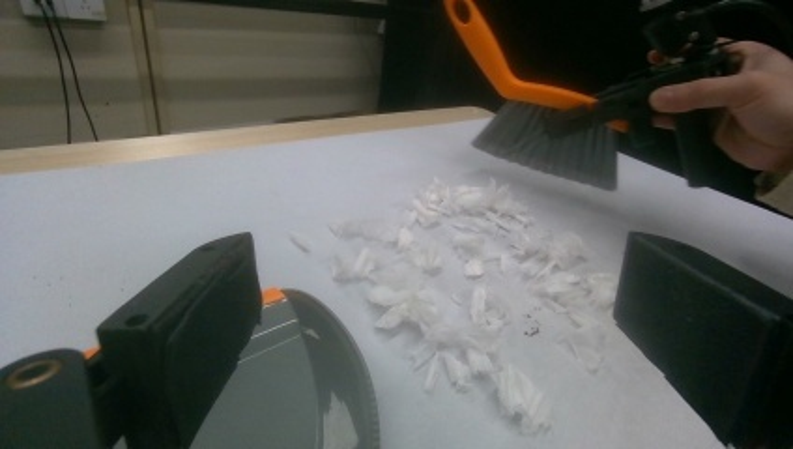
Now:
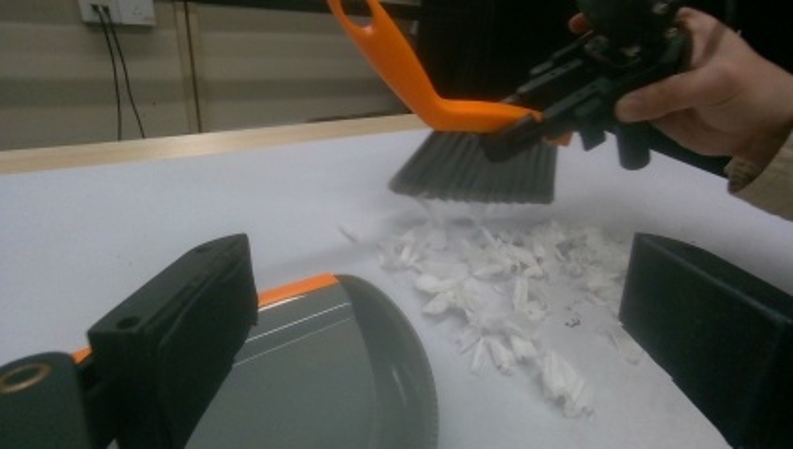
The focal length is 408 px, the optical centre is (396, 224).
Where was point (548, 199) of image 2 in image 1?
moved
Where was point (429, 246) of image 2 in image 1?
[386, 255]
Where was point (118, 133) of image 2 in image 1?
[68, 136]
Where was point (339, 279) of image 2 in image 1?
[286, 294]
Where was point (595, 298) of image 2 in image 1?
[555, 304]
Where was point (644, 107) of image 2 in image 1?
moved
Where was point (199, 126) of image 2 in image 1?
[158, 127]
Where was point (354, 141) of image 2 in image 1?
[311, 144]
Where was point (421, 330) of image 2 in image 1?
[373, 346]
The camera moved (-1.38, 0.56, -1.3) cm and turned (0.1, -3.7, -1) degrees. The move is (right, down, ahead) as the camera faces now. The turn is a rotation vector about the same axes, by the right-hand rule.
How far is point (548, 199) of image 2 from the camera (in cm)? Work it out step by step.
In image 1: it moved, so can't triangulate
Estimated depth ≈ 33.8 cm
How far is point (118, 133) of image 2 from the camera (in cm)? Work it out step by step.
In image 1: (68, 136)
Lens distortion: small
With the camera's turn undone = (68, 136) rotated by (-0.1, 3.7, 1) degrees = (111, 136)
Parallax in x = 111 − 118 = -7 px, too small to triangulate
Estimated depth ≈ 123.1 cm
